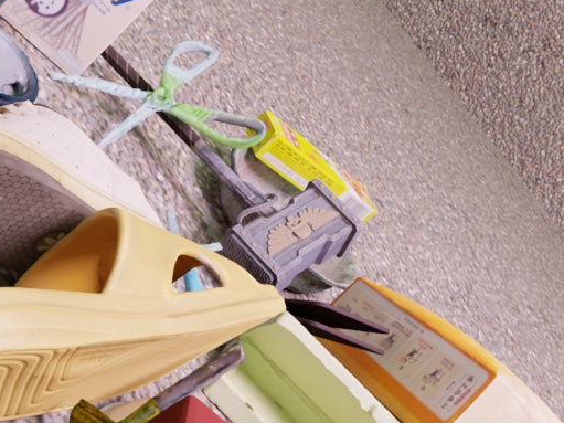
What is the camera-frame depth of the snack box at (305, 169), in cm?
92.3
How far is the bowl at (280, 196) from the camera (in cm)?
87.6
